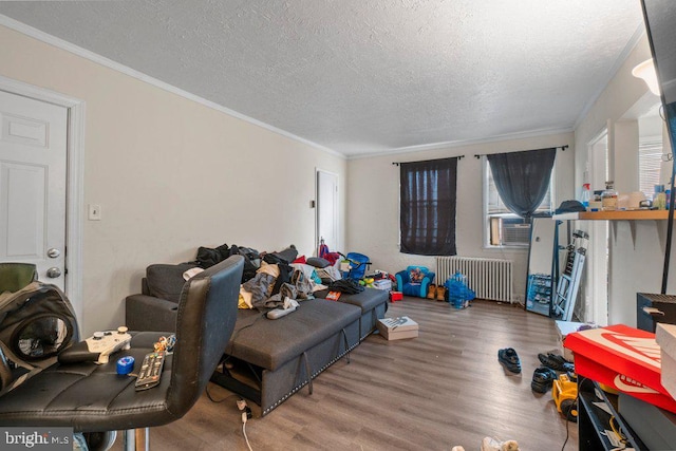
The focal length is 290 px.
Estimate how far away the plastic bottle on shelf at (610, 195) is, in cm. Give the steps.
Edge pixels: (609, 180), (609, 210)
Physical size ~ 18.1 cm
Apparent size = 210 - 180 = 30 px
Distance = focal length * physical size / apparent size = 290 * 18.1 / 30 = 175.0 cm
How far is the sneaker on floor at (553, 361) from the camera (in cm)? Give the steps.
Edge pixels: (537, 356), (573, 367)
Physical size ~ 31.6 cm
Apparent size = sqrt((573 - 537)**2 + (367 - 356)**2) = 38 px
Distance = focal length * physical size / apparent size = 290 * 31.6 / 38 = 241.2 cm
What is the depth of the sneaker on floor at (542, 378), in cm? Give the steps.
Edge pixels: (543, 366), (543, 394)
Physical size ~ 20.3 cm
Apparent size = 394 - 366 = 28 px
Distance = focal length * physical size / apparent size = 290 * 20.3 / 28 = 210.2 cm
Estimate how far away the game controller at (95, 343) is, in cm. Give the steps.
Edge pixels: (62, 363), (125, 326)
Physical size ~ 27.4 cm
Apparent size = sqrt((125 - 62)**2 + (363 - 326)**2) = 73 px
Distance = focal length * physical size / apparent size = 290 * 27.4 / 73 = 108.8 cm
